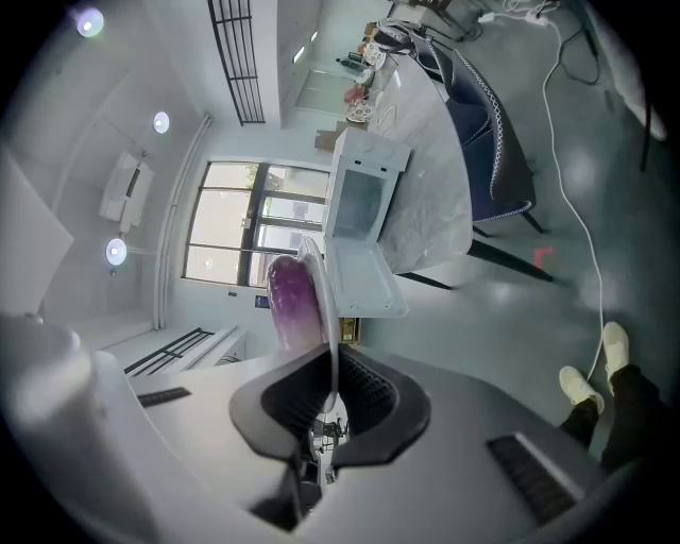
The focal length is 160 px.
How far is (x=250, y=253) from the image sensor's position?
3.692 meters

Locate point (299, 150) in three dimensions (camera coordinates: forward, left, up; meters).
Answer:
(3.524, 1.015, 3.058)

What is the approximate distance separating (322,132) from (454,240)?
15.821 ft

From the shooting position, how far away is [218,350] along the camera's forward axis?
2.459 metres

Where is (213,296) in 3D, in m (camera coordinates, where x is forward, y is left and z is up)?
(3.349, 3.091, -0.682)

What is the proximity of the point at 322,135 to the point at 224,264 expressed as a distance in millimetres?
4178

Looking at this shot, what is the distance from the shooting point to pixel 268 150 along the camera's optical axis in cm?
336.3

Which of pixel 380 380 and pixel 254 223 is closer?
pixel 380 380

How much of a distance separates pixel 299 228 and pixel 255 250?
1209 mm

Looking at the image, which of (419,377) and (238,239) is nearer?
(419,377)

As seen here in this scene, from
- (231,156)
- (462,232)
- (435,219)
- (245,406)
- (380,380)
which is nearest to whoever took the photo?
(245,406)

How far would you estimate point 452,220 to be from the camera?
1.116 feet

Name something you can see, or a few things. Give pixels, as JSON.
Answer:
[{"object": "white plate", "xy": [323, 302]}]

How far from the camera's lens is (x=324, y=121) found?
3580mm

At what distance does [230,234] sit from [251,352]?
3.038 meters

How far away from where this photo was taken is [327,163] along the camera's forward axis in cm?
369.9

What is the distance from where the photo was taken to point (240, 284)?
3646 mm

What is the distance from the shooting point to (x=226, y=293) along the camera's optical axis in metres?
3.431
